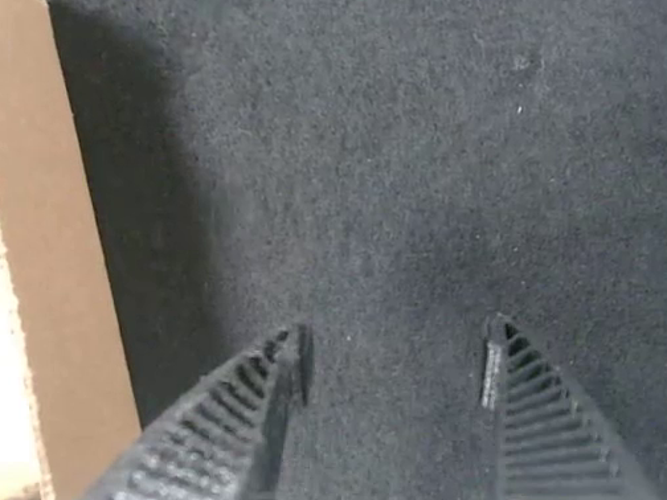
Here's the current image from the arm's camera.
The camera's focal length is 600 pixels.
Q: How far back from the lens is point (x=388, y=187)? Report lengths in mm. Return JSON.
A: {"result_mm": 181}
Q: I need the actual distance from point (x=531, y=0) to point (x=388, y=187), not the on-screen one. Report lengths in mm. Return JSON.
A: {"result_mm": 72}
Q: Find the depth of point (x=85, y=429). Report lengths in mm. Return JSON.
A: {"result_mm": 143}
